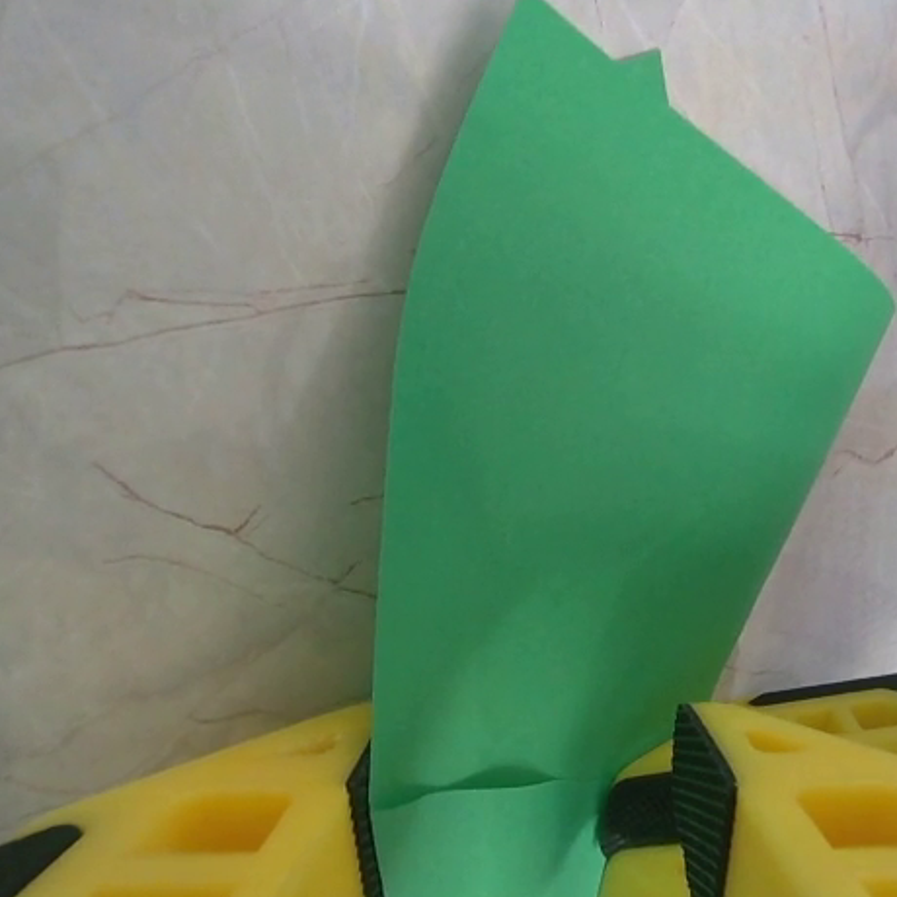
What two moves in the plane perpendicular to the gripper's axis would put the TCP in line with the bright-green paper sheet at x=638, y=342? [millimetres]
right: 13 mm / up: 40 mm
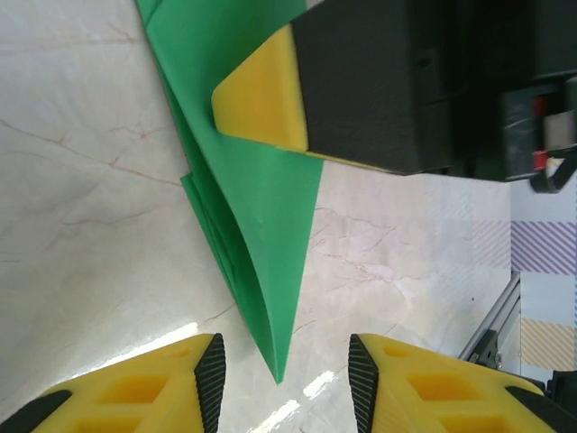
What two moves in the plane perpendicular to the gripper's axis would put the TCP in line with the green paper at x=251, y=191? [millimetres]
left: 14 mm / up: 18 mm
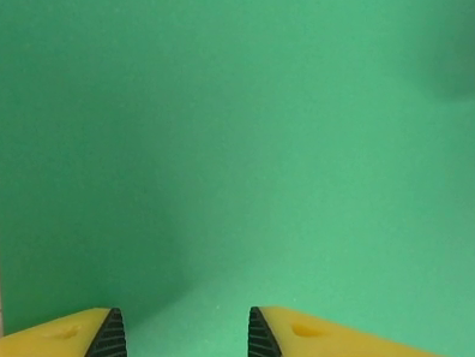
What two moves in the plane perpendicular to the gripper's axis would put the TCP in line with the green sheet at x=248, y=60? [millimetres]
right: 15 mm / up: 45 mm
